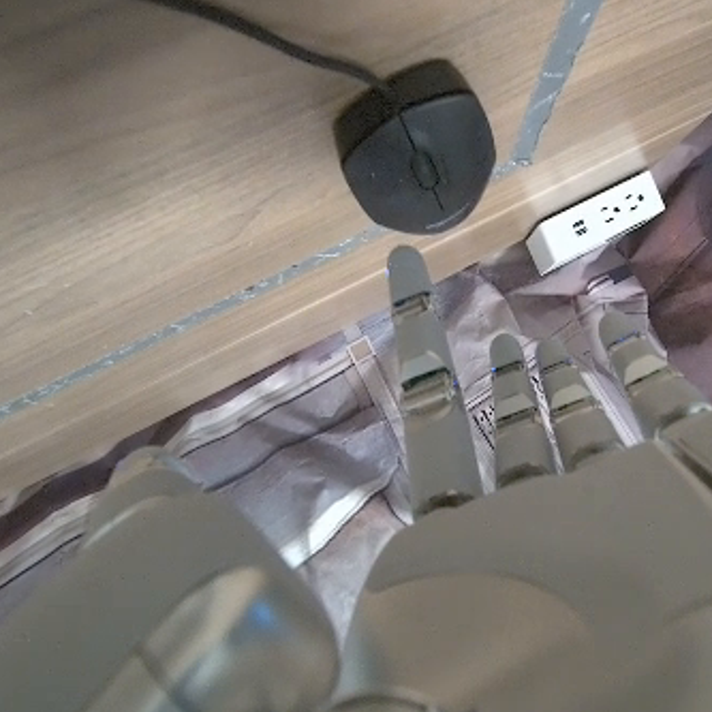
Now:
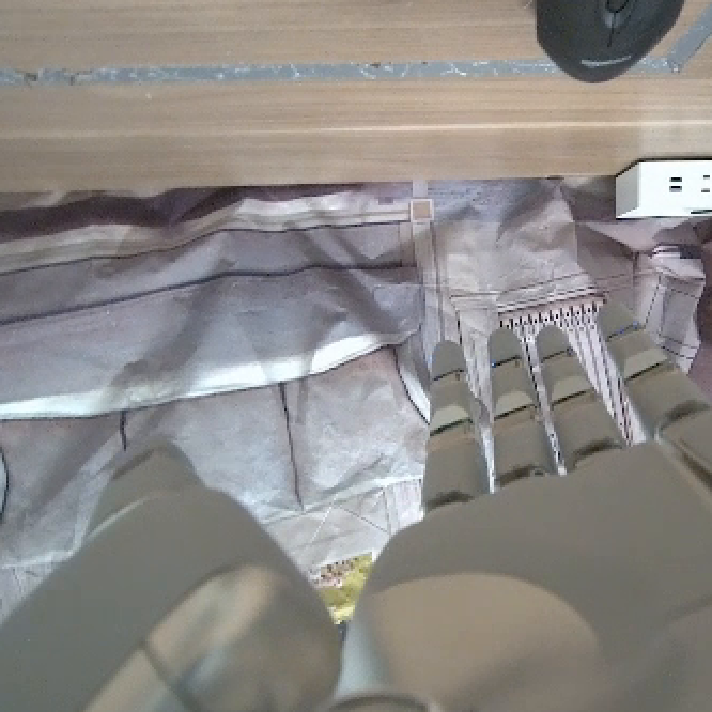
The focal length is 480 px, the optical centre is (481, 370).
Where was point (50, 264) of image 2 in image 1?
[22, 571]
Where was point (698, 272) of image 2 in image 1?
[635, 289]
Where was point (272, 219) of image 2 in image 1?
[224, 422]
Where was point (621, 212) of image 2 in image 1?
[542, 270]
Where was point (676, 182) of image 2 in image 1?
[580, 225]
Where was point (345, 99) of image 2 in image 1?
[238, 318]
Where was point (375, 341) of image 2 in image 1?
[362, 494]
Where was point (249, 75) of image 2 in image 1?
[136, 348]
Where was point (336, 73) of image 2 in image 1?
[218, 308]
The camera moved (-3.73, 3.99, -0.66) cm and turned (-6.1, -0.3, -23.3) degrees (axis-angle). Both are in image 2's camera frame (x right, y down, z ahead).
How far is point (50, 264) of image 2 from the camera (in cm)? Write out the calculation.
In image 1: (22, 571)
Lens distortion: small, but non-square pixels can throw off triangulation
Estimated depth: about 51.1 cm
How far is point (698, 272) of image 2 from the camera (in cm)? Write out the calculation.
In image 1: (635, 289)
Lens distortion: small, but non-square pixels can throw off triangulation
Estimated depth: about 58.1 cm
